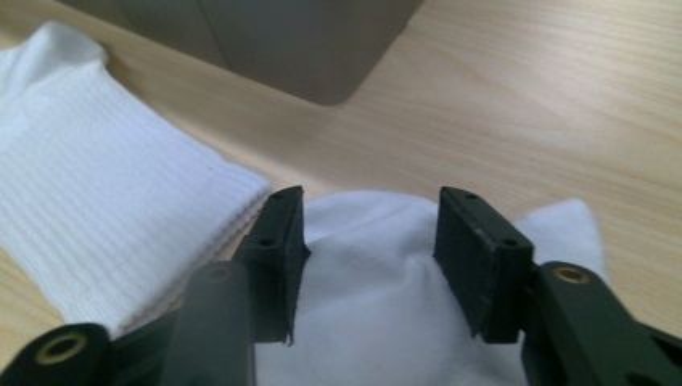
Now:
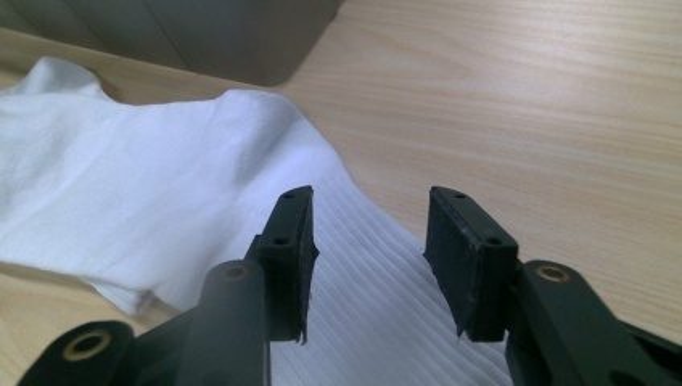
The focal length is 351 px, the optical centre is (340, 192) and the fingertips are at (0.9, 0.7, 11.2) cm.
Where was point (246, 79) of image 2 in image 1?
[297, 92]
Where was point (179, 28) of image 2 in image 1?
[228, 23]
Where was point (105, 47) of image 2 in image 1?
[133, 26]
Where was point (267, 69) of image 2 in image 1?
[328, 85]
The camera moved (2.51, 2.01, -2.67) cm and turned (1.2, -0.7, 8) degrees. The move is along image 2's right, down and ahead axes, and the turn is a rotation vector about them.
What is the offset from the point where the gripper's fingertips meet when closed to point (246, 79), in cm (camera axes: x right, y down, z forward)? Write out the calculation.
Match in image 1: (297, 92)
Lens distortion: small
With the camera's turn undone = (297, 92) rotated by (-1.2, 0.7, -8) degrees = (289, 107)
Parallax in x = 289 - 246 = 43 px
Pixels from centre = 289 - 340 = -51 px
Depth = (focal length × move right - pixels from centre × move ahead) / parallax = (351 × 2.51 - (-51) × (-2.67)) / 43 = (881.01 - 136.17) / 43 = 744.84 / 43 = 17.3 cm
Right of the camera = (x - centre x) × depth / focal length = (246 - 340) × 17.3 / 351 = -4.6 cm
Down from the camera = (y - centre y) × depth / focal length = (79 - 192) × 17.3 / 351 = -5.6 cm
From the fingertips = (right, down, depth) - fingertips = (-4.6, -5.6, 17.3) - (0.9, 0.7, 11.2) = (-5.5, -6.3, 6.1) cm
Between the fingers? no
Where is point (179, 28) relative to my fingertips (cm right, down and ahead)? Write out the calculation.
Match in image 1: (228, 23)
Lens distortion: small
With the camera's turn undone = (228, 23) rotated by (-1.2, 0.7, -8) degrees = (212, 49)
Parallax in x = 212 - 179 = 33 px
Pixels from centre = 212 - 340 = -128 px
Depth = (focal length × move right - pixels from centre × move ahead) / parallax = (351 × 2.51 - (-128) × (-2.67)) / 33 = (881.01 - 341.76) / 33 = 539.25 / 33 = 16.3 cm
Right of the camera = (x - centre x) × depth / focal length = (179 - 340) × 16.3 / 351 = -7.5 cm
Down from the camera = (y - centre y) × depth / focal length = (28 - 192) × 16.3 / 351 = -7.6 cm
From the fingertips = (right, down, depth) - fingertips = (-7.5, -7.6, 16.3) - (0.9, 0.7, 11.2) = (-8.4, -8.3, 5.1) cm
Between the fingers? no
